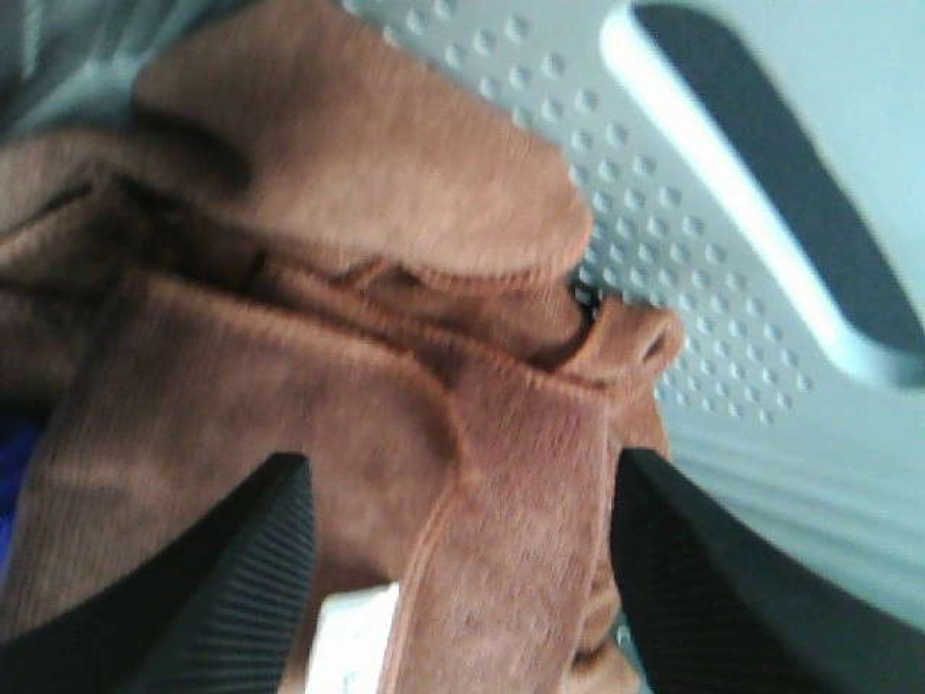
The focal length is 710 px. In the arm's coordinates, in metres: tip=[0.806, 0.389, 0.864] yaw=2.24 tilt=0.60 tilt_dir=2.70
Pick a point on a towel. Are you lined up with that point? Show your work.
Towel: pixel (363, 247)
Where the gripper would land if lowered vertically: (370, 449)
Error right in the image ≈ -0.001 m
Error up in the image ≈ 0.043 m
Image right, in the arm's axes = (cos(yaw), sin(yaw)) = (cos(2.24), sin(2.24)) = (-0.620, 0.784)
Image up, in the arm's axes = (-sin(yaw), cos(yaw)) = (-0.784, -0.620)
Move = error right × image right + error up × image up = -0.001 × (-0.620, 0.784) + 0.043 × (-0.784, -0.620) = (-0.033, -0.027) m
Goal = tip + move = (0.806, 0.389) + (-0.033, -0.027) = (0.773, 0.362) m
Length of the move = √((-0.033)² + (-0.027)²) = 0.043 m
Lined up (within 0.02 m)? 0.043 ≥ 0.02, so no
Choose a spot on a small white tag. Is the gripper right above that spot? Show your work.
Small white tag: pixel (356, 645)
Where the gripper would land if lowered vertically: (370, 449)
Error right in the image ≈ -0.007 m
Error up in the image ≈ -0.036 m
Image right, in the arm's axes = (cos(yaw), sin(yaw)) = (cos(2.24), sin(2.24)) = (-0.620, 0.784)
Image up, in the arm's axes = (-sin(yaw), cos(yaw)) = (-0.784, -0.620)
Move = error right × image right + error up × image up = -0.007 × (-0.620, 0.784) + (-0.036) × (-0.784, -0.620) = (0.033, 0.017) m
Goal = tip + move = (0.806, 0.389) + (0.033, 0.017) = (0.839, 0.406) m
Length of the move = √(0.033² + 0.017²) = 0.037 m
Lined up (within 0.02 m)? 0.037 ≥ 0.02, so no
